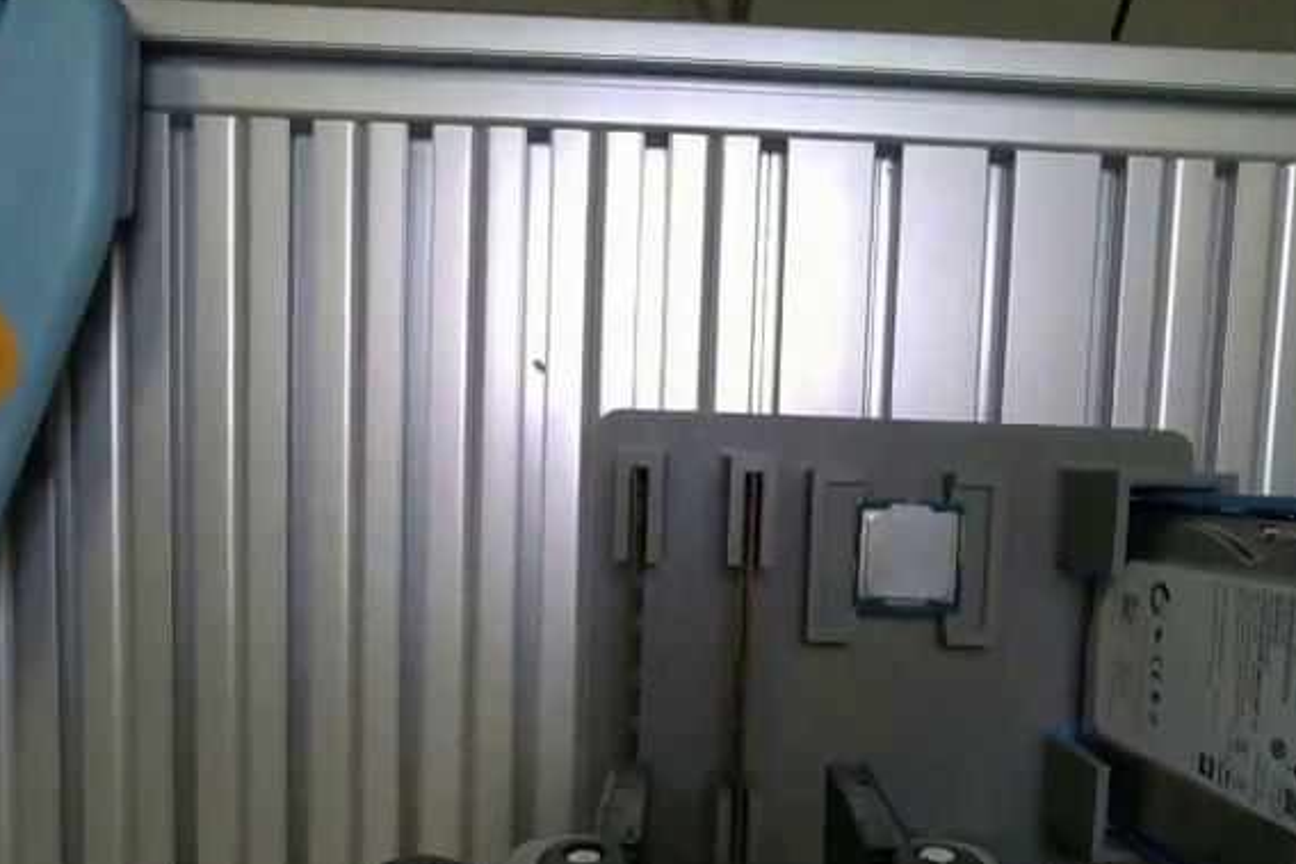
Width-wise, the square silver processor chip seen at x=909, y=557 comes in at 3.4 cm.
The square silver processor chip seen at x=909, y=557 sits 29.7 cm from the camera.
